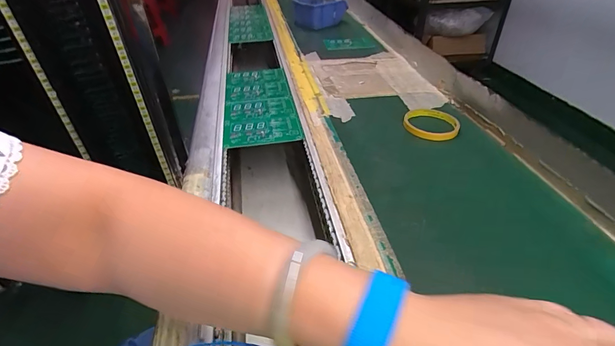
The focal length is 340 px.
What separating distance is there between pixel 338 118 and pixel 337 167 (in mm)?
144

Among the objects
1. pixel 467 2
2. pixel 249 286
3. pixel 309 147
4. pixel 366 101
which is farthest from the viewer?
pixel 467 2

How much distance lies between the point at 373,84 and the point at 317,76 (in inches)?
4.96

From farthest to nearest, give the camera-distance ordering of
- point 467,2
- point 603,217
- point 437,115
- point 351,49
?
point 467,2
point 351,49
point 437,115
point 603,217

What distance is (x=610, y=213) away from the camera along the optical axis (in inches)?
13.87

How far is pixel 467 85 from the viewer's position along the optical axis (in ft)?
1.833

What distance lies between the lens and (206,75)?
2.399 ft

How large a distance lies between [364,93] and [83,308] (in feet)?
2.845

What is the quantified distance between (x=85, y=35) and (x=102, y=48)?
4.8 cm

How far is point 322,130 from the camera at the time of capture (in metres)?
0.526

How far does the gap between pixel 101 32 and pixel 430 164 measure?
92.9cm

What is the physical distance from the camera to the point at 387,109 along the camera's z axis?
0.599 metres

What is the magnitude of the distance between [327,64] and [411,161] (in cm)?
41.3

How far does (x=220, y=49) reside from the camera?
94.8 centimetres

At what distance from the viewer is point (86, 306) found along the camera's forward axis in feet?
2.819

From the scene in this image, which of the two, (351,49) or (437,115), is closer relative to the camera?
(437,115)

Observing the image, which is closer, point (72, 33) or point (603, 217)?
point (603, 217)

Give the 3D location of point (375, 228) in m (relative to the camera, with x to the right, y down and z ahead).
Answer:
(0.072, 0.058, 0.356)

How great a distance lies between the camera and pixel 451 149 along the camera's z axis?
1.578 feet

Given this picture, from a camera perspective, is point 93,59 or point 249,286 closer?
point 249,286

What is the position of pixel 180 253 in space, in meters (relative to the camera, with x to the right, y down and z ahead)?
(-0.081, 0.052, 0.217)

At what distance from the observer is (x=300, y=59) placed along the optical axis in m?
0.803

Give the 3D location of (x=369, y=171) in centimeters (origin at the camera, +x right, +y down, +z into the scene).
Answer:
(8.2, -0.2, 44.6)
